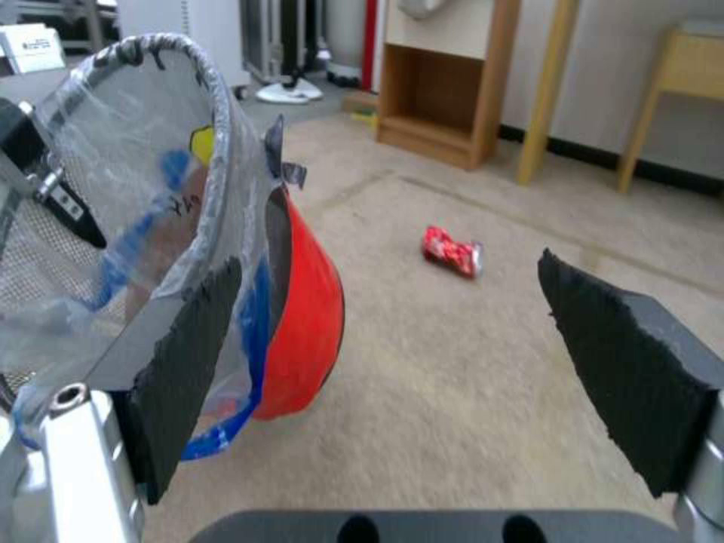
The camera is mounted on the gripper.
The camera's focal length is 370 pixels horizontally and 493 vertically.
Q1. What depth does the camera see point <621, 347> at? I need it in feet. Number only.
A1. 0.3

Q2. Which one's nearer, point <370, 51> or point <224, 32>?
A2. point <224, 32>

Q3. Is it point <431, 59> or point <252, 76> that's farther from the camera?
A3. point <252, 76>

